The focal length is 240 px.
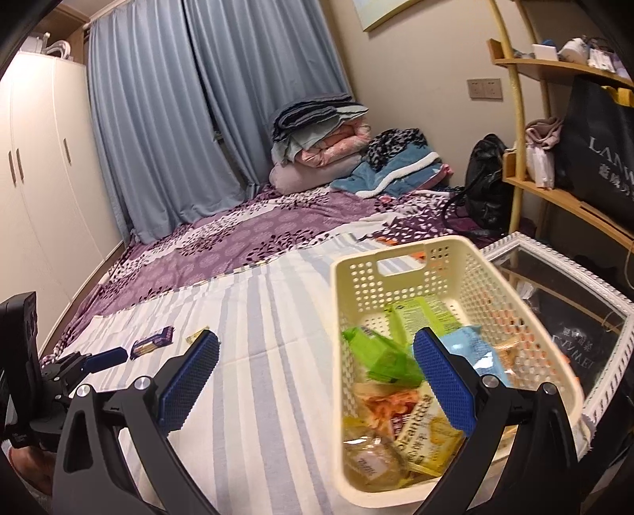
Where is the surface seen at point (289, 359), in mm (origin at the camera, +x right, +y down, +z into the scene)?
(-38, 141, 327)

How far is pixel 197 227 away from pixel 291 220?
698 mm

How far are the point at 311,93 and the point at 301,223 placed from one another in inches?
44.90

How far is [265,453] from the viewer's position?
204mm

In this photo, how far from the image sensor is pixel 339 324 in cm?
22.7

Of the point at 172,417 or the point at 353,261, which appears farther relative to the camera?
the point at 353,261

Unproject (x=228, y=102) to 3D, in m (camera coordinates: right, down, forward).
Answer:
(-0.562, -1.024, 1.251)

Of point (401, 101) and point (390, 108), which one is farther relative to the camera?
point (390, 108)

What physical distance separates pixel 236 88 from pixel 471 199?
1494mm

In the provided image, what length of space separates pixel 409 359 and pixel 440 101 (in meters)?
1.163

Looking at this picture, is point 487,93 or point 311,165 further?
point 311,165

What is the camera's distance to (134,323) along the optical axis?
2.057ft

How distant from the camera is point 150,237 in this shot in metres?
1.402

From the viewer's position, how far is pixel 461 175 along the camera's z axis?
95.6 cm

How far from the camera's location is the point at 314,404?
10.02 inches

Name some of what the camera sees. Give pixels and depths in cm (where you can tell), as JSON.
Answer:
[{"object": "light blue pack", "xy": [474, 355], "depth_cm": 16.5}, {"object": "framed glass panel", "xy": [571, 317]}, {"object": "green pouch", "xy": [377, 355], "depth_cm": 18.4}, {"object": "yellow packet", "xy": [430, 444], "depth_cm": 12.5}]

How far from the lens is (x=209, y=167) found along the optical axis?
4.555ft

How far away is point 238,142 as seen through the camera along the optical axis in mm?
1370
